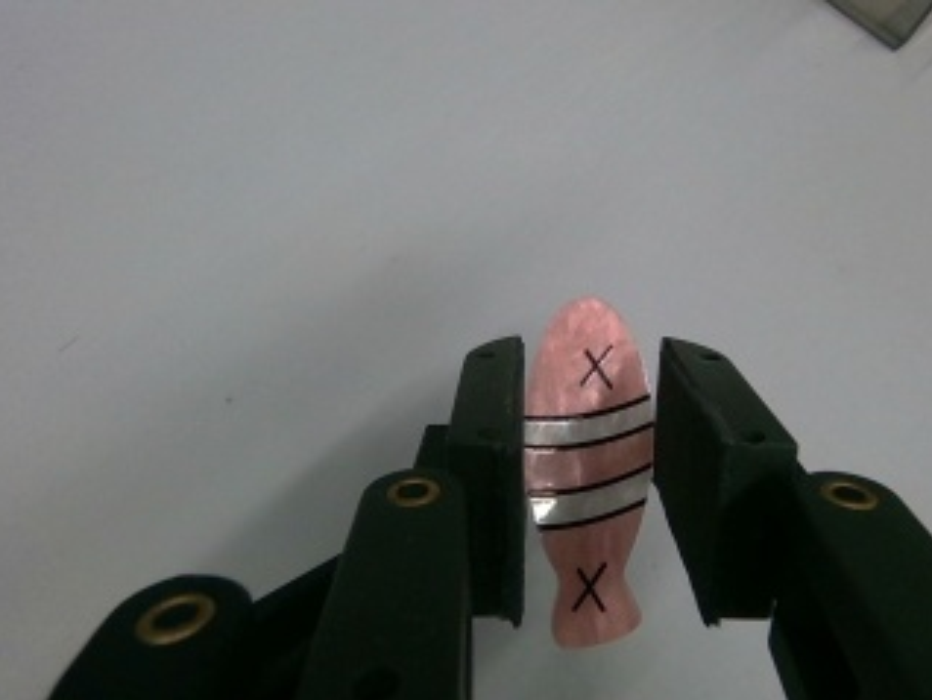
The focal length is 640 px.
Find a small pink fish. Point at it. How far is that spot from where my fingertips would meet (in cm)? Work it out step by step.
Where the fingertips would meet: at (590, 394), depth: about 11.4 cm
Small pink fish: at (590, 402), depth: about 9.8 cm
Forward = object depth - fingertip depth = 9.8 - 11.4 = -1.6 cm
Right of the fingertips: about -0.1 cm
Down from the fingertips: about 0.0 cm
Straight-line distance = sqrt(forward^2 + right^2 + down^2) = sqrt((-1.6)^2 + (-0.1)^2 + 0.0^2) = 1.6 cm
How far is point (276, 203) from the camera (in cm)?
17.0
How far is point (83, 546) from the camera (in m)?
0.127
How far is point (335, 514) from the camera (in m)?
0.137
